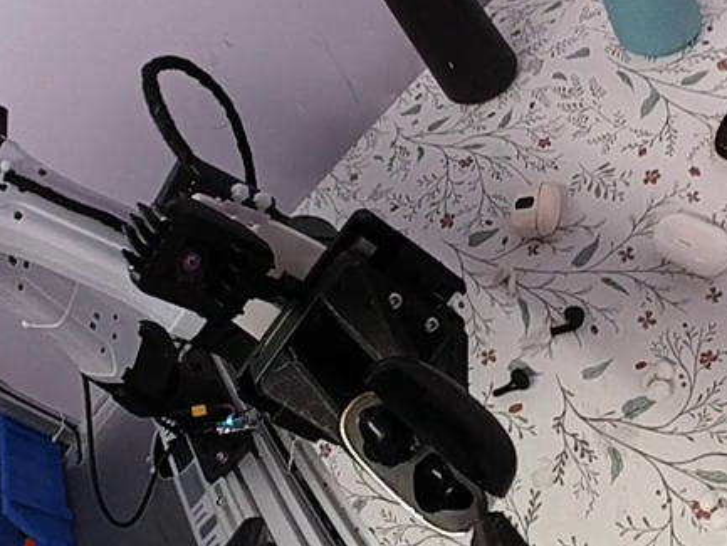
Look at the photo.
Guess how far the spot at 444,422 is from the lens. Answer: 14.7 cm
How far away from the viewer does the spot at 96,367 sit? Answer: 48.8 cm
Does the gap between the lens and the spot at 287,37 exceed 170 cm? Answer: No
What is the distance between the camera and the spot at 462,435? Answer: 14.5 cm
